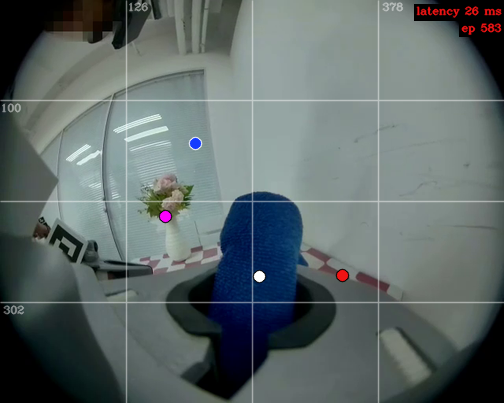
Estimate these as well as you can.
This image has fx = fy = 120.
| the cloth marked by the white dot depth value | 62 millimeters |
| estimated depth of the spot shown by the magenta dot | 402 millimeters |
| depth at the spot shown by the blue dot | 831 millimeters |
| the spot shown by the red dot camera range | 225 millimeters |
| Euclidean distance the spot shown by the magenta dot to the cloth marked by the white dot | 484 millimeters |
